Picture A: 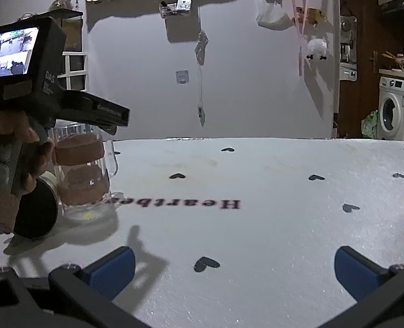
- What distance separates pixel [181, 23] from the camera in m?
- About 1.23 metres.
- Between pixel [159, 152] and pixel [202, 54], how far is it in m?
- About 0.74 metres.
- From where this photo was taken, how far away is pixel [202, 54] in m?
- About 1.26 metres.
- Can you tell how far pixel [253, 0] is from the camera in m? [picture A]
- About 1.15 metres.
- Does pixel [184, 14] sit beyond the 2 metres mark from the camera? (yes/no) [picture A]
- No.
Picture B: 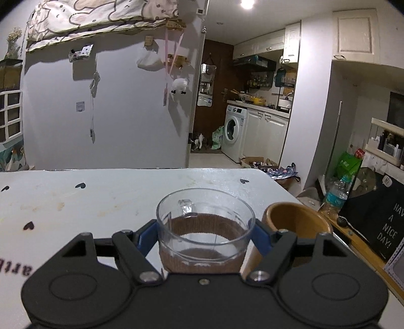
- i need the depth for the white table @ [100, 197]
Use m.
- About 0.34 metres.
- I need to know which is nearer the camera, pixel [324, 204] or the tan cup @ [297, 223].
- The tan cup @ [297, 223].
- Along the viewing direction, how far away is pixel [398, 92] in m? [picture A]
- About 2.42 metres.
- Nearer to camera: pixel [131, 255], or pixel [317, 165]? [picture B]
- Pixel [131, 255].
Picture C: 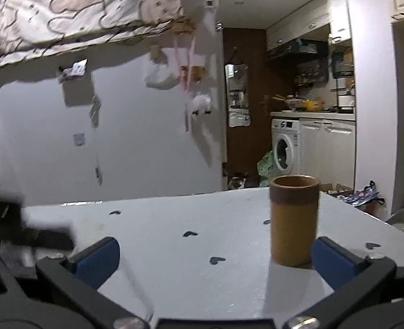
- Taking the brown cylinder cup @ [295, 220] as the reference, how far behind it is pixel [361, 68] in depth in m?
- About 1.35 metres.
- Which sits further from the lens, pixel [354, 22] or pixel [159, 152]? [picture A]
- Pixel [354, 22].
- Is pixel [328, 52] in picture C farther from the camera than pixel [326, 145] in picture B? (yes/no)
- Yes.
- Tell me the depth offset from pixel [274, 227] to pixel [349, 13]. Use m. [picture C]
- About 1.33 metres.
